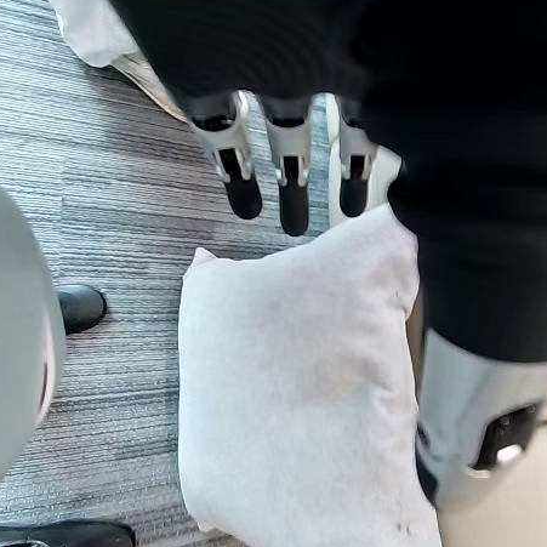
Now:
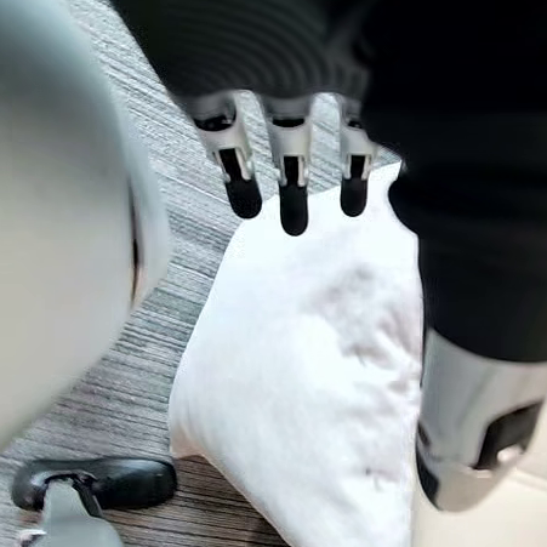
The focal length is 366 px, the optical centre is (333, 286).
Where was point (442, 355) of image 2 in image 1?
on the gripper
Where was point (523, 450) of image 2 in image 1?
on the gripper
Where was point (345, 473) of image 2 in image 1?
[365, 249]
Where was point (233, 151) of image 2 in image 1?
on the gripper
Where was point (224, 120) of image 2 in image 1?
on the gripper
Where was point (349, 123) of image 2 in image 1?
on the gripper
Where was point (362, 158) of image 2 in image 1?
on the gripper
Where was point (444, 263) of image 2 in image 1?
on the gripper
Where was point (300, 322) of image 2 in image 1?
hidden
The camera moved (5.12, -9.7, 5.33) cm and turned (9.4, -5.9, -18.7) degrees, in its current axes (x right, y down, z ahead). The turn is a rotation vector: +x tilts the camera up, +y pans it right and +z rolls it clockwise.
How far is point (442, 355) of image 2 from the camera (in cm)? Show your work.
Same point in image 1: it moves with the camera, so can't triangulate
Depth ~ 7.1 cm
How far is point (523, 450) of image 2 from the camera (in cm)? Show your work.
Same point in image 1: it moves with the camera, so can't triangulate
Depth ~ 7.8 cm
